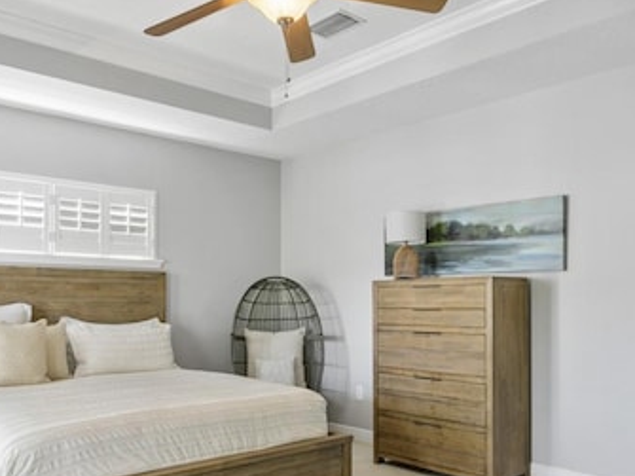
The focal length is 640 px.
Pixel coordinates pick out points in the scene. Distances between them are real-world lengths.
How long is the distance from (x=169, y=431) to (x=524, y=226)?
9.20ft

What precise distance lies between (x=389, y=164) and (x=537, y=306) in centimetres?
171

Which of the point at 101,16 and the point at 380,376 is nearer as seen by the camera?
the point at 101,16

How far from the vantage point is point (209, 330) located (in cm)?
571

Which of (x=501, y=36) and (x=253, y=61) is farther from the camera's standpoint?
(x=253, y=61)

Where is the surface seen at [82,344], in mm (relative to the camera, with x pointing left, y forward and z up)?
(1671, 4367, -755)

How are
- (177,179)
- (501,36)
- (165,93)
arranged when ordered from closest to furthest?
1. (501,36)
2. (165,93)
3. (177,179)

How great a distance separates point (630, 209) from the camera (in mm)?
4032

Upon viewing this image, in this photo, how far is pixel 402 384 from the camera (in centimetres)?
461

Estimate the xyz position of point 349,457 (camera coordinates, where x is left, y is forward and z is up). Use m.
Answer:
(-0.19, 3.64, -1.29)

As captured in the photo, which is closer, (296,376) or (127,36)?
(127,36)

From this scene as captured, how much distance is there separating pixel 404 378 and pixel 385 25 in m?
2.38

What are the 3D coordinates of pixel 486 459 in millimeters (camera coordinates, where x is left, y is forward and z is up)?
(-1075, 4024, -1426)

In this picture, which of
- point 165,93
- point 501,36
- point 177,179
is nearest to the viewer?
point 501,36

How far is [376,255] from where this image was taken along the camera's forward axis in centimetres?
548

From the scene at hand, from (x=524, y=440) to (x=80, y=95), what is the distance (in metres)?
3.82

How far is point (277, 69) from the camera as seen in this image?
4.76 metres

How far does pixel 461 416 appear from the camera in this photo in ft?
13.8

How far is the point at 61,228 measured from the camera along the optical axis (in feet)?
15.8

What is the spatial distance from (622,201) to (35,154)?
406 cm

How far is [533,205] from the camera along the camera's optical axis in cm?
444

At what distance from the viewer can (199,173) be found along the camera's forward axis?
5.77m

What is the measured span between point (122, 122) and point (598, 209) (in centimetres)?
349
